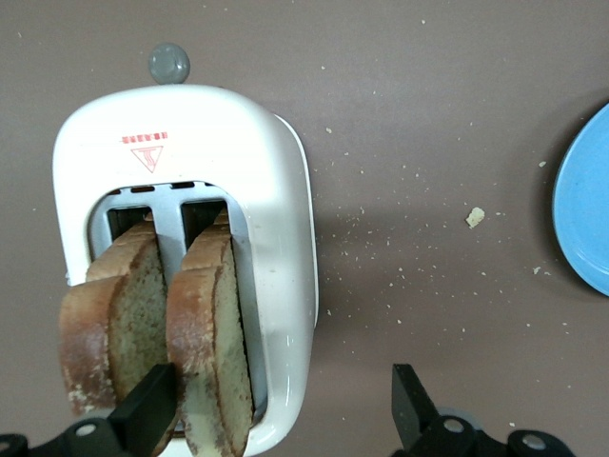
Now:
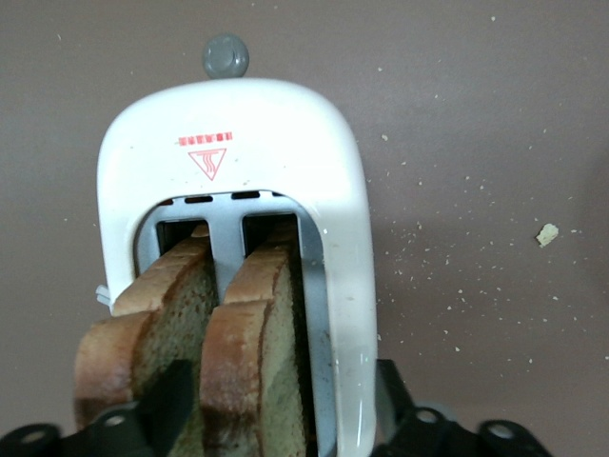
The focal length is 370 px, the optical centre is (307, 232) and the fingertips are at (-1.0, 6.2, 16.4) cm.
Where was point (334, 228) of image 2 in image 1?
[257, 213]
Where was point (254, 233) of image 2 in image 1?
[200, 217]
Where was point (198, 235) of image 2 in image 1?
[149, 219]
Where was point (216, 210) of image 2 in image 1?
[158, 198]
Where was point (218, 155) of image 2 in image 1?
[156, 152]
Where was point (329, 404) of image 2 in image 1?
[261, 361]
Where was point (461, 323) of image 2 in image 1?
[401, 298]
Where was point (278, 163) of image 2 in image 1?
[208, 157]
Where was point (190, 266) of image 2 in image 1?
[149, 241]
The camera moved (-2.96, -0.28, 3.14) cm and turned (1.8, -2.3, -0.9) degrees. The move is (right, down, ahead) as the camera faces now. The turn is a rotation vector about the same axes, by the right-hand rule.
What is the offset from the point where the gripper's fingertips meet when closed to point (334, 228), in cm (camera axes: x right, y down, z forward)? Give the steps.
Match in image 1: (257, 213)
Lens distortion: small
With the camera's turn undone = (257, 213) rotated by (-1.8, 2.3, 0.9) degrees = (272, 224)
Disparity in x = 272 - 334 = -62 px
Pixels from centre = 272 - 307 = -35 px
Depth = (focal length × move right - pixels from centre × move ahead) / disparity = (370 × (-2.96) - (-35) × 3.14) / (-62) = (-1095.2 - (-109.9)) / (-62) = -985.3 / (-62) = 15.9 cm
Right of the camera = (x - centre x) × depth / focal length = (334 - 307) × 15.9 / 370 = 1.2 cm
Down from the camera = (y - centre y) × depth / focal length = (228 - 232) × 15.9 / 370 = -0.2 cm
Offset = (right, down, depth) - fingertips = (1.2, -0.2, 15.9) - (-1.0, 6.2, 16.4) = (2.2, -6.4, -0.5) cm
Would the fingertips close on that exact spot? no
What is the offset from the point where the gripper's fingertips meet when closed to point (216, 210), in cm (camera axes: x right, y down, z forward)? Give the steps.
Match in image 1: (158, 198)
Lens distortion: small
With the camera's turn undone = (158, 198) rotated by (-1.8, 2.3, 0.9) degrees = (176, 208)
Disparity in x = 176 - 216 = -40 px
Pixels from centre = 176 - 307 = -131 px
Depth = (focal length × move right - pixels from centre × move ahead) / disparity = (370 × (-2.96) - (-131) × 3.14) / (-40) = (-1095.2 - (-411.34)) / (-40) = -683.86 / (-40) = 17.1 cm
Right of the camera = (x - centre x) × depth / focal length = (216 - 307) × 17.1 / 370 = -4.2 cm
Down from the camera = (y - centre y) × depth / focal length = (210 - 232) × 17.1 / 370 = -1.0 cm
Offset = (right, down, depth) - fingertips = (-4.2, -1.0, 17.1) - (-1.0, 6.2, 16.4) = (-3.2, -7.2, 0.7) cm
Would the fingertips close on that exact spot? no
